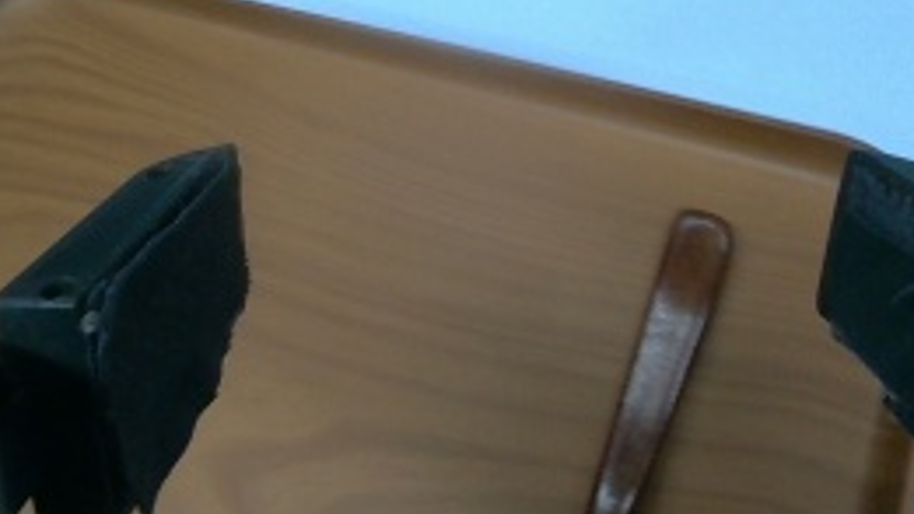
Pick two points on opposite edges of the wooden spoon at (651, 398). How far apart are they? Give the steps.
Physical span ≈ 1.4 cm
Opposite edges: (620, 389), (677, 406)
Span in the image = √((677 − 620)² + (406 − 389)²) = 59 px
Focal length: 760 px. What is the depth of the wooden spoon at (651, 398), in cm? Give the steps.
Distance = focal length × physical span / span in the image = 760 × 1.4 / 59 = 18.0 cm
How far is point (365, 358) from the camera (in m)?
0.211
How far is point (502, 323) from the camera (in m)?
0.208
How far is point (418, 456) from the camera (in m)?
0.194
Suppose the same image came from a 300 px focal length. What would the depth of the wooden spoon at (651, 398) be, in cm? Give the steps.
Distance = focal length × physical span / span in the image = 300 × 1.4 / 59 = 7.1 cm
